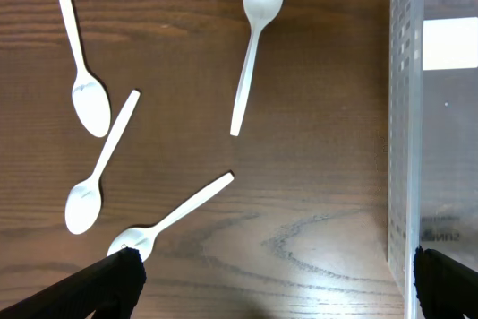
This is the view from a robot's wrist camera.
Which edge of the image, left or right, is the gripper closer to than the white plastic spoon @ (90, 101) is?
right
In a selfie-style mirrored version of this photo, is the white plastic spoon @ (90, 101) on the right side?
yes
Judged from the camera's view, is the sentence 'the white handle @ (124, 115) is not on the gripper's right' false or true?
true
